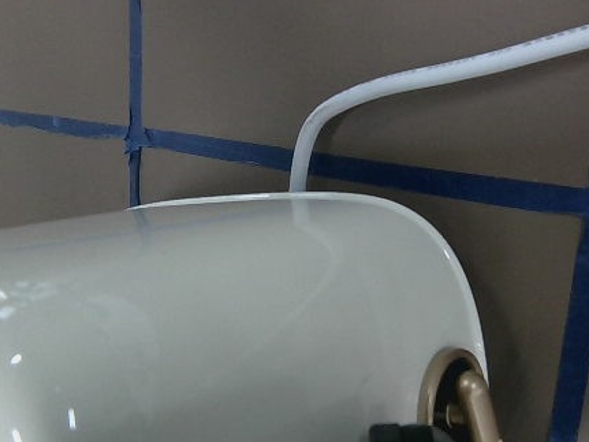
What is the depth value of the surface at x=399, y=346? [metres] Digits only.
0.179
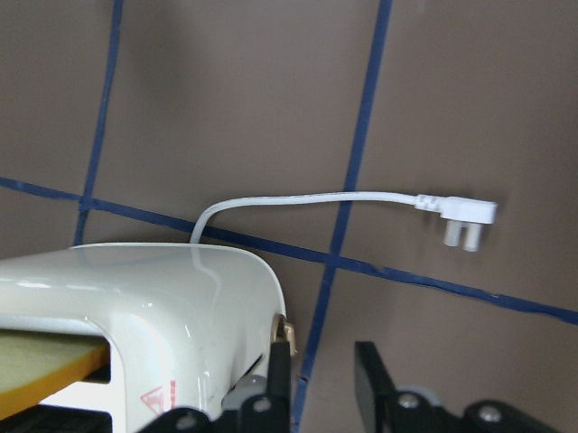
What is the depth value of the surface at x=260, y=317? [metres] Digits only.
0.292
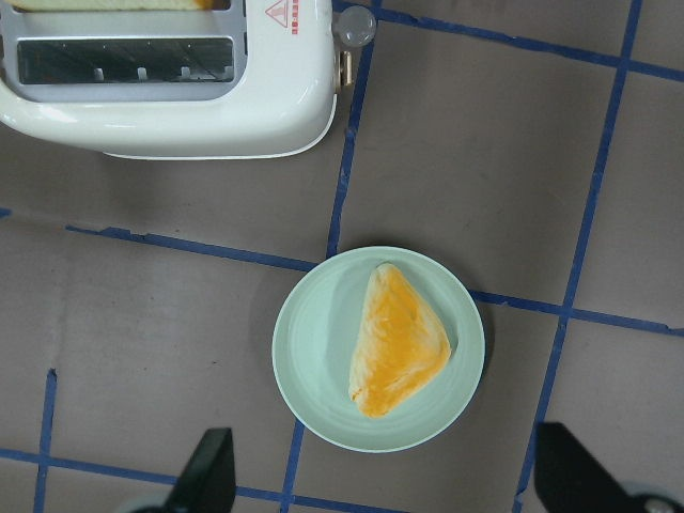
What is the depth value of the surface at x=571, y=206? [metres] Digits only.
0.477
